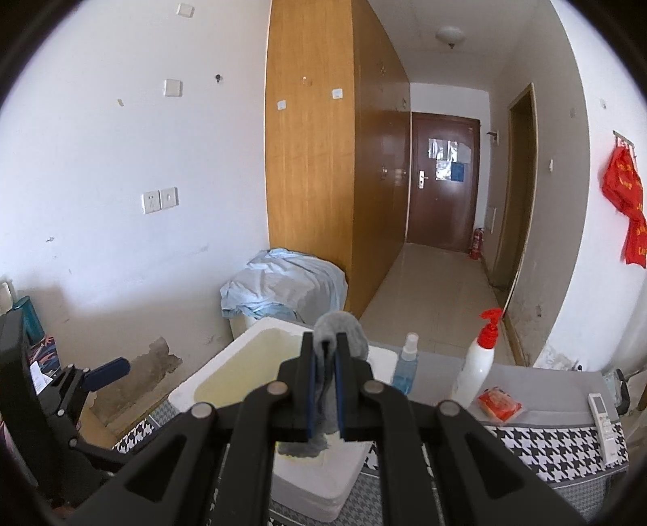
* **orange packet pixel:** (498, 403)
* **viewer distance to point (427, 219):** 342.9 centimeters.
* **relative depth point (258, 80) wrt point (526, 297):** -20.7 centimeters.
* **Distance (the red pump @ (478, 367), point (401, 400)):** 27.5 centimeters.
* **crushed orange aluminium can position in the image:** No crushed orange aluminium can visible.
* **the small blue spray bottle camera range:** 34.6 centimeters.
